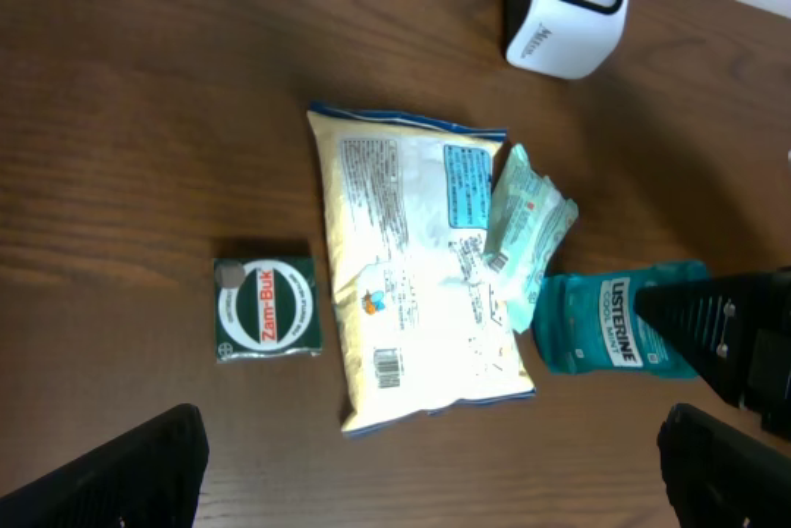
[request] Relative to the hand, does the green Zam-Buk box seen at (x=267, y=286) fall on the left or right?
[reply] Left
[request] Along the tool's pointing axis, how far past the tip is the green Zam-Buk box seen at (x=267, y=286)? A rough figure will do. Don't use digits.
[reply] One hundred eighty-seven millimetres
